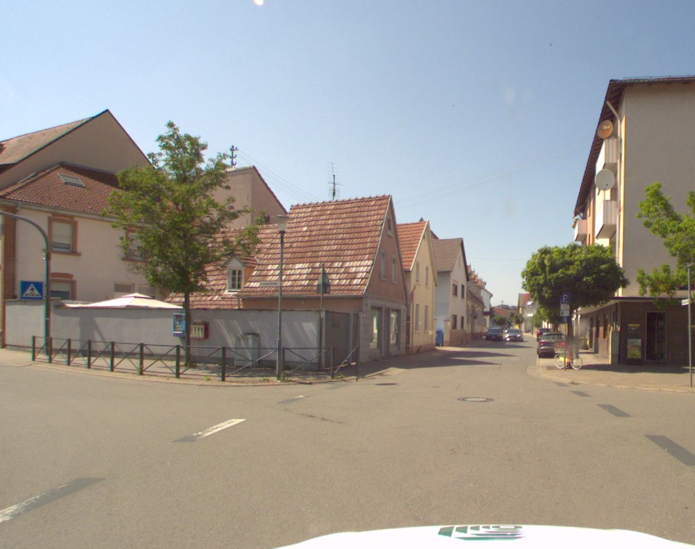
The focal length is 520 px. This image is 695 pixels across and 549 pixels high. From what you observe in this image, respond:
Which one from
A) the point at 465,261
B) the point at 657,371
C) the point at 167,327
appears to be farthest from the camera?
the point at 465,261

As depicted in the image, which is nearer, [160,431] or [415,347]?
[160,431]

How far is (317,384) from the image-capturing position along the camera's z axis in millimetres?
15022

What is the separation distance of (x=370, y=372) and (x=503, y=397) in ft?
26.6

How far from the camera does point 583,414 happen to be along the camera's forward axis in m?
8.00

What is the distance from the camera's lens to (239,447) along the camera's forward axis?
682 cm

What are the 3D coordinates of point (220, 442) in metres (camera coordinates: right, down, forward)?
(-1.58, 2.18, 7.14)

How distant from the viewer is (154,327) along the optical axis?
21909 mm

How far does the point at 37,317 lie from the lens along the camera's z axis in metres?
26.1

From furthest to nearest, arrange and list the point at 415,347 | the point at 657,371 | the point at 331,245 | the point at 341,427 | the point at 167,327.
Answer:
the point at 415,347, the point at 331,245, the point at 167,327, the point at 657,371, the point at 341,427

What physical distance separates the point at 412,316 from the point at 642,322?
12.4 metres

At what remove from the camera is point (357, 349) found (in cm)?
1739

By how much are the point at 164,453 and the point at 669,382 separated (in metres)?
14.0

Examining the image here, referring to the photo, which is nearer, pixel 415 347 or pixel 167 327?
pixel 167 327

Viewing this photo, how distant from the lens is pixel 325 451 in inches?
248

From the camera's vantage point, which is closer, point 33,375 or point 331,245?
point 33,375

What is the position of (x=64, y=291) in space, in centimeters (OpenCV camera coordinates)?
(-1429, 110, 3181)

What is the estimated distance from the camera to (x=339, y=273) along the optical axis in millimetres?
23139

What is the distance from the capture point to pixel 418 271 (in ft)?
99.8

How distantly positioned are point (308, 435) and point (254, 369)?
36.5ft

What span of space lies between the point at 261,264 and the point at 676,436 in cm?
2169

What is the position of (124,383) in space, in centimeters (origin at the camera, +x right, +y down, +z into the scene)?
(-577, 300, 1569)

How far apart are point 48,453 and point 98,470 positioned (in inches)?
54.2
